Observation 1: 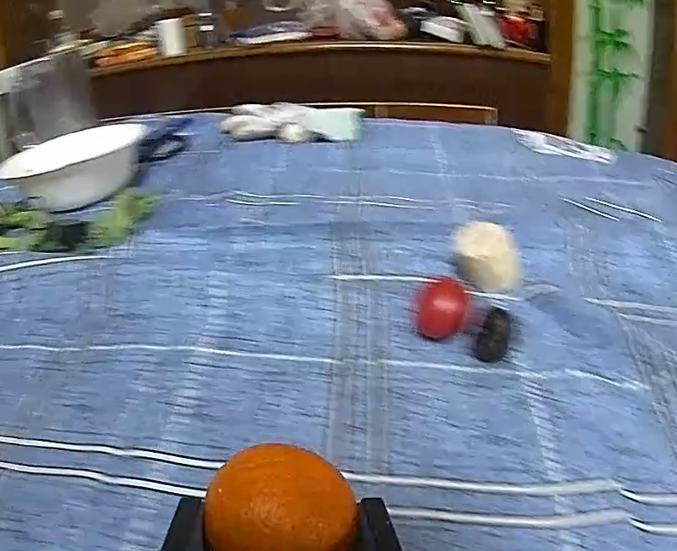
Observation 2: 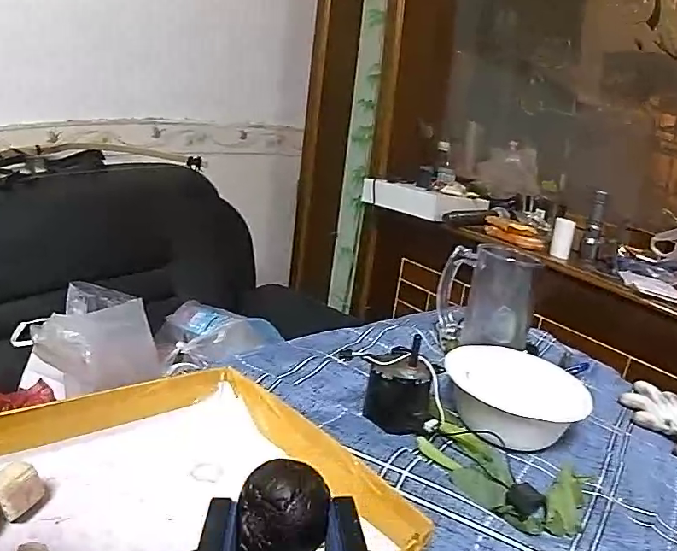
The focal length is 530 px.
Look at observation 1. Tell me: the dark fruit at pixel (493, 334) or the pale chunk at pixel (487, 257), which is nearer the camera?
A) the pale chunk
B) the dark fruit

B) the dark fruit

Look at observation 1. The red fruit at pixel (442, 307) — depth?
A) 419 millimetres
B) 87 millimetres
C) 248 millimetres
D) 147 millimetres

C) 248 millimetres

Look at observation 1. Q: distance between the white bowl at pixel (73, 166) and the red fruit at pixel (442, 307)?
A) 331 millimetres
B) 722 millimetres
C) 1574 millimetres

A) 331 millimetres

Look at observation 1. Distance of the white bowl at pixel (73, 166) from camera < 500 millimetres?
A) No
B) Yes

B) Yes

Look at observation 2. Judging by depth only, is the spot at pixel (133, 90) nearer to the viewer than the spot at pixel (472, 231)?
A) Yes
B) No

B) No

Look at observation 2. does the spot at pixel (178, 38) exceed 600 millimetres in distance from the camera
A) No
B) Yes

B) Yes

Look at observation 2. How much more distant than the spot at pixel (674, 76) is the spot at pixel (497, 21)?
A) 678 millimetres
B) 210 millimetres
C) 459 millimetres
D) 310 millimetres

D) 310 millimetres

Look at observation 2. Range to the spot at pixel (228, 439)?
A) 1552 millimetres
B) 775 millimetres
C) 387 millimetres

C) 387 millimetres

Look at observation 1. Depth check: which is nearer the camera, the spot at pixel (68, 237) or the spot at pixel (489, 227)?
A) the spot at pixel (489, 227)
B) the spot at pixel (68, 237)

A) the spot at pixel (489, 227)

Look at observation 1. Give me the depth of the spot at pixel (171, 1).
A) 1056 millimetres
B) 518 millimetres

A) 1056 millimetres

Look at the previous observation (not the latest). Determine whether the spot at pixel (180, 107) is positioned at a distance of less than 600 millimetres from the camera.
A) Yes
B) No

B) No

